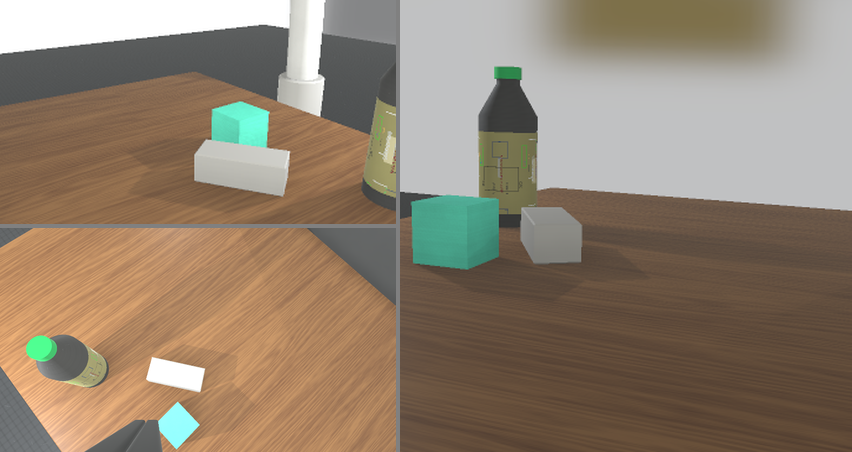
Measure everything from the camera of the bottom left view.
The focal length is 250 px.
(1) Horizontal alignment with the bottle requires moving which way, left or right? Tell me briefly.
Solution: The bottle is positioned to the gripper's left.
(2) How much space is there between your fingertips and the cube @ [177, 425]? Use a full sentence.
Solution: The separation between the fingertips and the cube @ [177, 425] measures 29.1 cm.
(3) Please estimate the fingertips' distance from the block @ [175, 374]. Tell me briefly.
Solution: Measured from the fingertips, the block @ [175, 374] is 31.6 cm away.
(4) Given the gripper's current pointing direction, how far ahead of the fingertips is the bottle? Use a full sentence.
Solution: Counting only the direction the gripper points, the bottle is ahead of the jaw tips by 21.6 cm.
